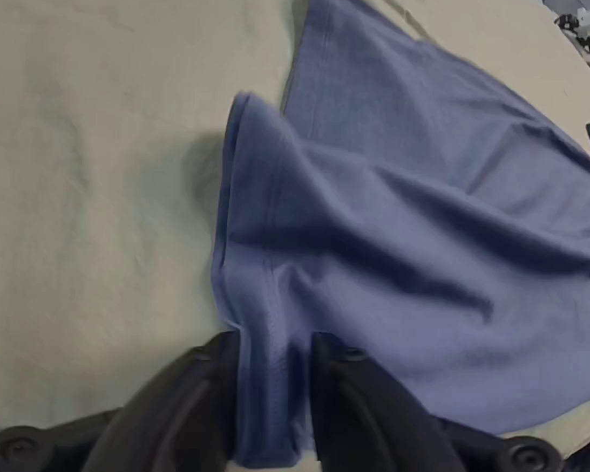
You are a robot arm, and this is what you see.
Of the point at (371,132) and the point at (115,217), the more distant from the viewpoint is the point at (371,132).
As far as I can tell, the point at (290,76) is 17.1 cm from the camera.
The distance from the camera to the point at (107,222) is 12.0 cm.
